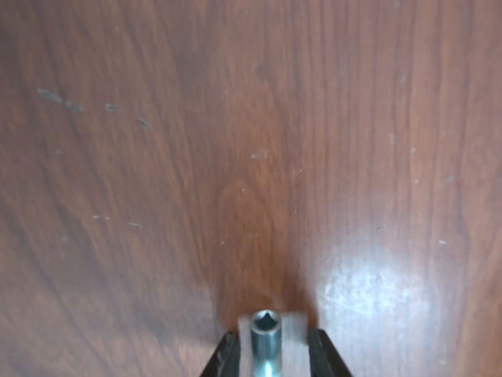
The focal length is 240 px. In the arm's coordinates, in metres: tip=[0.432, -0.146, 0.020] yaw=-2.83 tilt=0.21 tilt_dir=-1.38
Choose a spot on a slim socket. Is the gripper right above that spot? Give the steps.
Slim socket: pixel (265, 338)
Going straight down, the gripper lands at: (278, 333)
Error right in the picture ≈ -0.005 m
Error up in the picture ≈ 0.003 m
Picture right, in the arm's axes = (cos(yaw), sin(yaw)) = (cos(-2.83), sin(-2.83)) = (-0.952, -0.307)
Picture up, in the arm's axes = (-sin(yaw), cos(yaw)) = (0.307, -0.952)
Move = error right · picture right + error up · picture up = -0.005 · (-0.952, -0.307) + 0.003 · (0.307, -0.952) = (0.006, -0.001) m
Goal = tip + move = (0.432, -0.146) + (0.006, -0.001) = (0.438, -0.147) m
Distance to move = √(0.006² + (-0.001)²) = 0.006 m
Lined up (within 0.02 m)? 0.006 < 0.02, so yes
